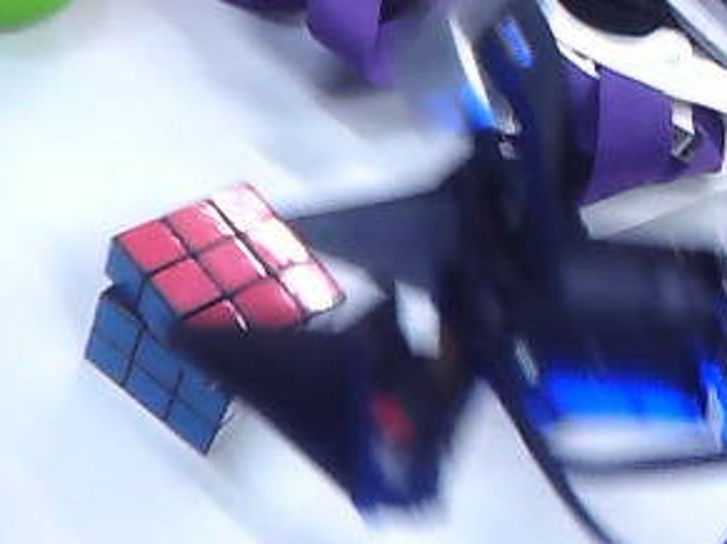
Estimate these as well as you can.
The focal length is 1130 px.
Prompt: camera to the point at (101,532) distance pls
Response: 0.362 m

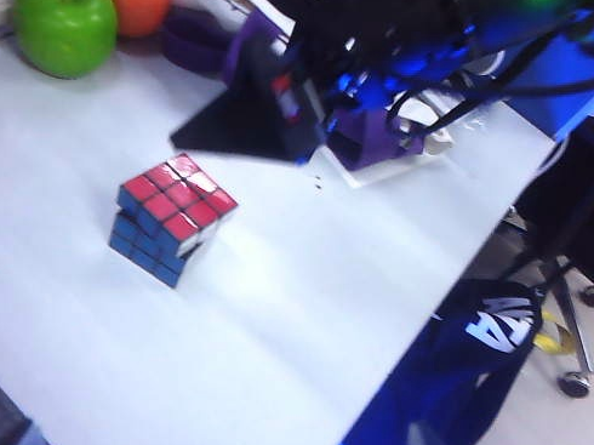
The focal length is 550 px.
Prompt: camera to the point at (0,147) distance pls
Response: 0.394 m

